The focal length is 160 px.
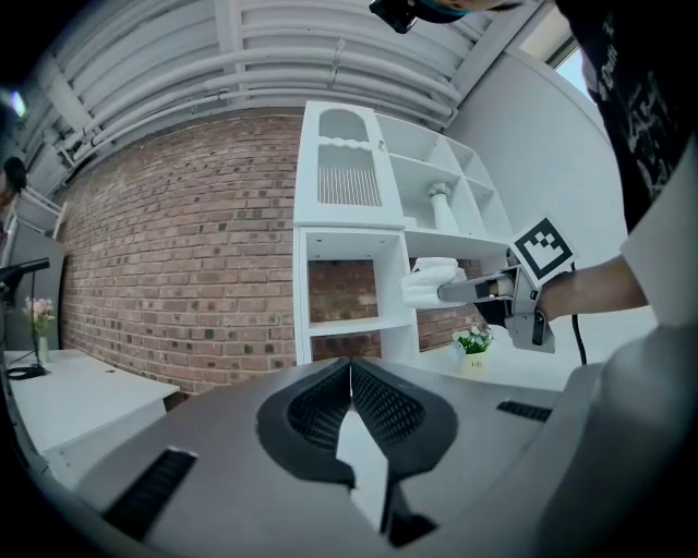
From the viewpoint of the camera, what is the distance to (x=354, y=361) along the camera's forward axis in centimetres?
9.9

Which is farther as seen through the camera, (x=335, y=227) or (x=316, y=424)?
(x=335, y=227)

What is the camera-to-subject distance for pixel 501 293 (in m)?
0.158

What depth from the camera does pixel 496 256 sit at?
0.705m

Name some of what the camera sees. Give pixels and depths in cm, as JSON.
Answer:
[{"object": "pack", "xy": [429, 280], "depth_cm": 24.3}]

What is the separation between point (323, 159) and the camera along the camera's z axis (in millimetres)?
435

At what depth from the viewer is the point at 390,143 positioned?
71.0cm

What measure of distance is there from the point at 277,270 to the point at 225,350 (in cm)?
38.8

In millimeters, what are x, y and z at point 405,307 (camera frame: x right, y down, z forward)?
(152, 80, 425)

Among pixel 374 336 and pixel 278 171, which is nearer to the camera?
pixel 374 336

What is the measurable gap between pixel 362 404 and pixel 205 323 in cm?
74.4

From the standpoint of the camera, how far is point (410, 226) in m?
0.495

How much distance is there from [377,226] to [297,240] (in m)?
0.211

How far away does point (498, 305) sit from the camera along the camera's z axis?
6.99 inches

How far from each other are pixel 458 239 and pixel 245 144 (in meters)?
1.215

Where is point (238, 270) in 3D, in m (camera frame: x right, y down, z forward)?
(-0.453, -0.030, 0.605)

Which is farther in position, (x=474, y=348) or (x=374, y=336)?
(x=374, y=336)

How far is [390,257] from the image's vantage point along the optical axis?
49.6 centimetres
